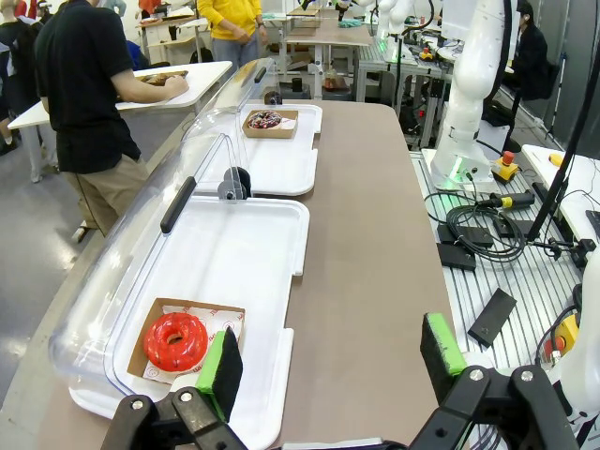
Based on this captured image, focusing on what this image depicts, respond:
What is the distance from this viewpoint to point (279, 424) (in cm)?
35.9

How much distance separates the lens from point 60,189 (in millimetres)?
2200

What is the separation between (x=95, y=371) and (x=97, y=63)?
95.8 centimetres

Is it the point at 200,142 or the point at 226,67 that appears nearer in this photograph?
the point at 200,142

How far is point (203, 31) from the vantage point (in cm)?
338.4

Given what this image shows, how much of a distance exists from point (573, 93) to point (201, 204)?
3830mm

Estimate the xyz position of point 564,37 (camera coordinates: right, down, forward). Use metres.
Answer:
(2.765, -2.008, 2.325)

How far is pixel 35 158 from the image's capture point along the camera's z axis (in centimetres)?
216.9

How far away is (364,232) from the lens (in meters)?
0.628

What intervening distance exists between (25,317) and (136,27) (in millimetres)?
3580

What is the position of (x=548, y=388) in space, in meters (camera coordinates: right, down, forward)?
(0.072, 0.046, 0.072)

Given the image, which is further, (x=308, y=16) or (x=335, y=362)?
(x=308, y=16)

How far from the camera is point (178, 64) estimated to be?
3.688 meters

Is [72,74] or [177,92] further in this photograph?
[177,92]

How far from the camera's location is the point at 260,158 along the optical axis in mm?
803

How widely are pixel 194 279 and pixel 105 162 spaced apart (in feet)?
2.438

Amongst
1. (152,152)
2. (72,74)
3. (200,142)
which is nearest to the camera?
(200,142)

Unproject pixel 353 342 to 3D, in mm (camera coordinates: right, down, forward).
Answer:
(78, 161, 465)

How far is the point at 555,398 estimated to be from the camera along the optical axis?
6.7 cm

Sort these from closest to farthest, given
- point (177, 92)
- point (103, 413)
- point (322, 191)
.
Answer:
point (103, 413) < point (322, 191) < point (177, 92)

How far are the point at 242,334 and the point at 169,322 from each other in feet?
0.345

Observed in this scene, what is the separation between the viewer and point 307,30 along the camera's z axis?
224.0 cm

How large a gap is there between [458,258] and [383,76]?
2.686 m
